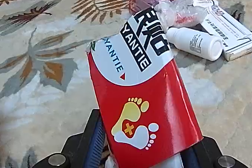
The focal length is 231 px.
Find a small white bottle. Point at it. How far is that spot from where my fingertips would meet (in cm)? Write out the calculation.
Where the fingertips would meet: at (141, 120), depth ≈ 12.9 cm
Small white bottle: at (193, 43), depth ≈ 26.8 cm
Ahead = object depth - fingertip depth = 26.8 - 12.9 = 13.9 cm
Right of the fingertips ≈ 6.4 cm
Down from the fingertips ≈ -5.2 cm
Straight-line distance = √(ahead² + right² + down²) = √(13.9² + 6.4² + (-5.2)²) = 16.2 cm
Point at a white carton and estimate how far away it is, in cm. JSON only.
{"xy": [229, 30], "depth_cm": 29.1}
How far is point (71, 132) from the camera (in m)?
0.211
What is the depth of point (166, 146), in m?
0.084
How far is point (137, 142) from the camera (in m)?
0.091
